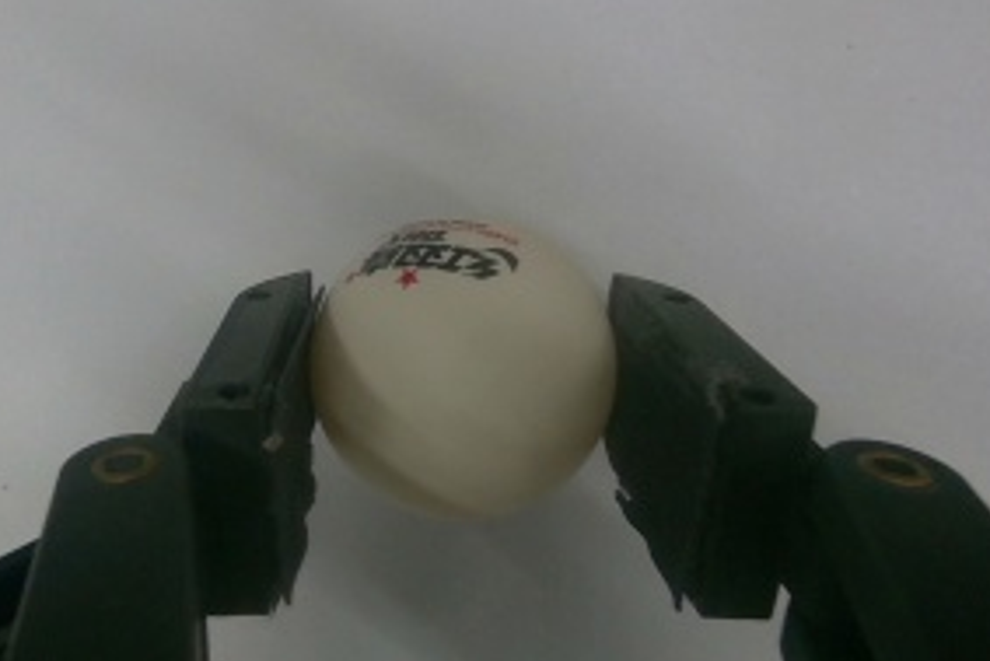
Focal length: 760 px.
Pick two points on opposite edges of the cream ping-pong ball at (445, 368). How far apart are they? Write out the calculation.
Actual size ≈ 3.5 cm
Opposite edges: (313, 368), (613, 368)
Apparent size = 613 - 313 = 300 px
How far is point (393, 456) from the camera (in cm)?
8.2
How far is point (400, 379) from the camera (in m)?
0.079
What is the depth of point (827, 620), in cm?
6.4
